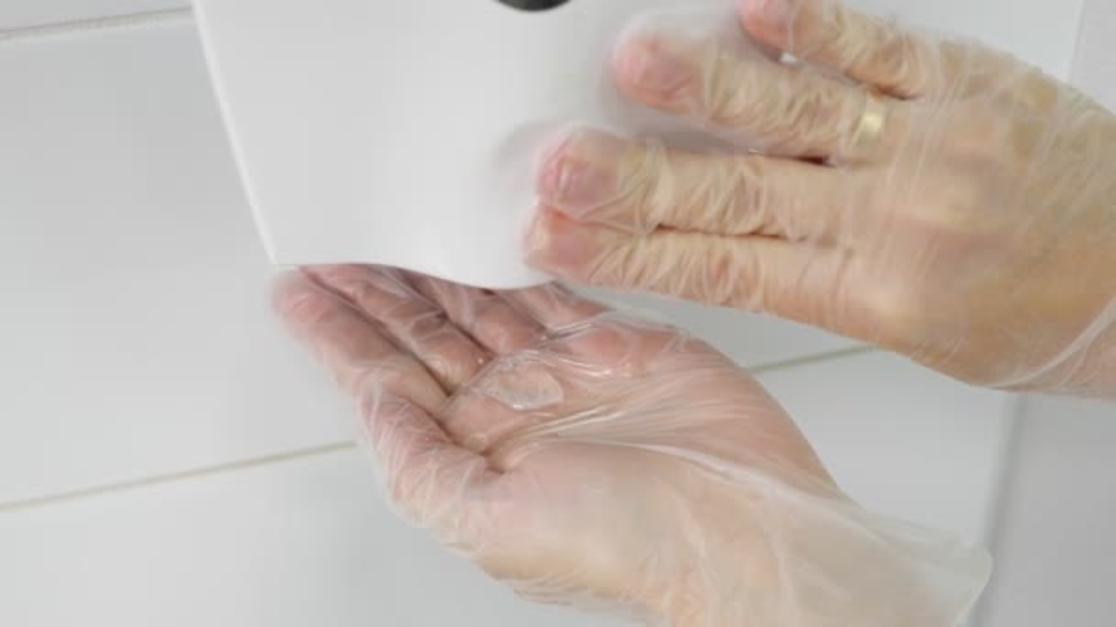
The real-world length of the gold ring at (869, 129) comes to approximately 19 millimetres.
